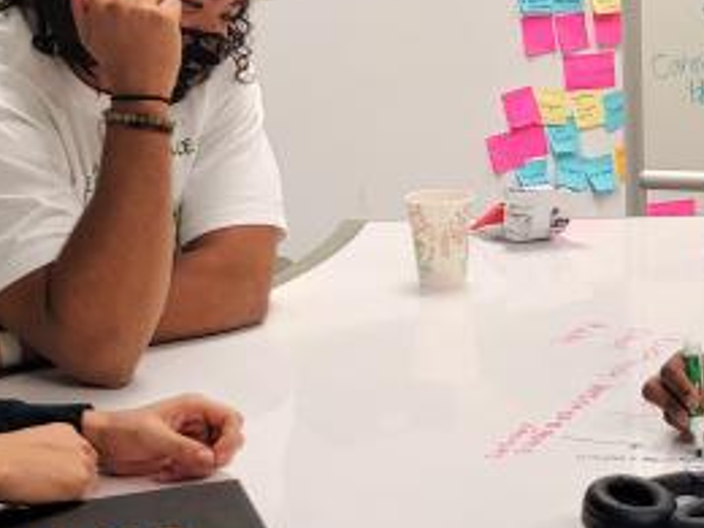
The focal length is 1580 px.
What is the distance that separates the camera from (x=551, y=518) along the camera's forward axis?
1.32 meters

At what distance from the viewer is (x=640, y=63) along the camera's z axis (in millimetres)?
3064

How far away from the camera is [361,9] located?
365 centimetres

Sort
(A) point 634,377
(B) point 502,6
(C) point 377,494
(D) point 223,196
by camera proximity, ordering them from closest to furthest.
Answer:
(C) point 377,494
(A) point 634,377
(D) point 223,196
(B) point 502,6

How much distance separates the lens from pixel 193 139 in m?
2.04

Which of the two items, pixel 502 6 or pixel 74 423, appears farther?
pixel 502 6

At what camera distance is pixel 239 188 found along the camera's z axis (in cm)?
206

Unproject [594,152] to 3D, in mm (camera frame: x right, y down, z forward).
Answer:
(577, -266, 3736)

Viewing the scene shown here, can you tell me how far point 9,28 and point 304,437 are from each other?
68 cm

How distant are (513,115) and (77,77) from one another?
1916 millimetres

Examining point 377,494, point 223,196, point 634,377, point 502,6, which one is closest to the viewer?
point 377,494

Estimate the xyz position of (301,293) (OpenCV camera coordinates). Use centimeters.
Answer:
(-6, 4, 204)

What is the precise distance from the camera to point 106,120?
5.84 ft

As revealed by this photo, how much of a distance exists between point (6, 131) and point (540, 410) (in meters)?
0.70

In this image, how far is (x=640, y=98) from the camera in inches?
121

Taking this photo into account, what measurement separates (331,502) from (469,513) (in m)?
0.12

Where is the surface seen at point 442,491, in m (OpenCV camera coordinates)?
(0.08, 0.20, 1.38)

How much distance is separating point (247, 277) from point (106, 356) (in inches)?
10.4

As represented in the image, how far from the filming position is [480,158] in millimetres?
3699

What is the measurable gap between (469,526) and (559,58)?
2.50 meters

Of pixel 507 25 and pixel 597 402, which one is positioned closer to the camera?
pixel 597 402

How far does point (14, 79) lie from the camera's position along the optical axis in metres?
1.88

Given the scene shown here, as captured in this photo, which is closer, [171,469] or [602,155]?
[171,469]
